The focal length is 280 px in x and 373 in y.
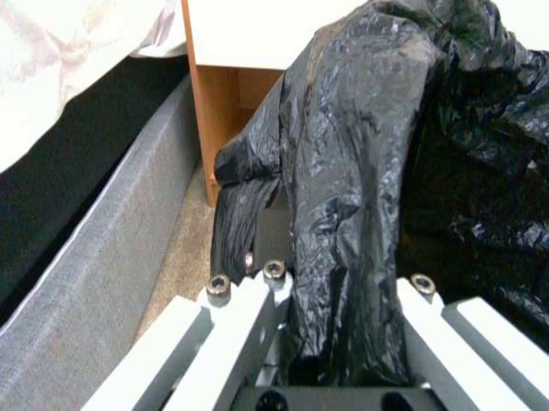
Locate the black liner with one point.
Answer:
[349, 189]

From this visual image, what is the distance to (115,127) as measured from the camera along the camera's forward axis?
47.7cm

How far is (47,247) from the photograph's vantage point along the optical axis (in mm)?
362

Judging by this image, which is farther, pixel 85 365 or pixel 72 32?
pixel 85 365

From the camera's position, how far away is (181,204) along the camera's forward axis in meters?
0.691

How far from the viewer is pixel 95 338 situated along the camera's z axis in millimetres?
390

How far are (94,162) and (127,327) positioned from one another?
208mm

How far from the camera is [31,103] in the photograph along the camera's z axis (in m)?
0.267

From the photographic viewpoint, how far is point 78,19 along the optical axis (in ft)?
1.000

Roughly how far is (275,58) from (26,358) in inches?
16.16

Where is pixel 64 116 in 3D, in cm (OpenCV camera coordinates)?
(-27.7, -8.8, 36.8)

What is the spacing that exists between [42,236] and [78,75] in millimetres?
162

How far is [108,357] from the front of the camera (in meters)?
0.420

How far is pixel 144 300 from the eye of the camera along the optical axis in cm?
52.0

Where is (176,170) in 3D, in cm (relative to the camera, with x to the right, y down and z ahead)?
(-22.6, -5.9, 65.4)

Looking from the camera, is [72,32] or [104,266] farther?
[104,266]

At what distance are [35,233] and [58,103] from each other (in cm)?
13.5

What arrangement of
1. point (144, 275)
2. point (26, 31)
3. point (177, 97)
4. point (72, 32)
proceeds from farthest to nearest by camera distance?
point (177, 97) > point (144, 275) > point (72, 32) > point (26, 31)
